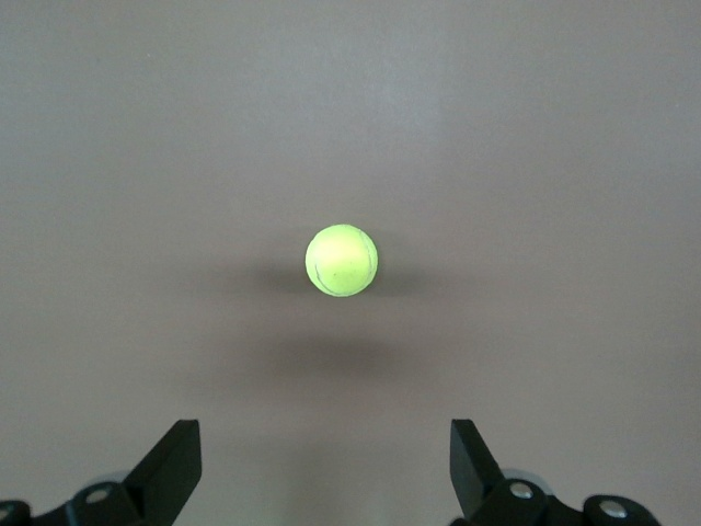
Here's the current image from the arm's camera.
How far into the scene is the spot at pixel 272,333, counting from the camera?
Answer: 43.6 centimetres
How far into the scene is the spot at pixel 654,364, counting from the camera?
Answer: 44.3 centimetres
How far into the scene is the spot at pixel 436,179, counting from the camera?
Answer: 40.3 centimetres
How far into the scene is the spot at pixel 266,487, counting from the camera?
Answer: 47.6 centimetres
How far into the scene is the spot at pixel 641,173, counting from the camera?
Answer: 40.1 centimetres
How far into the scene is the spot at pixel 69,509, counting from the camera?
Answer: 10.0 centimetres
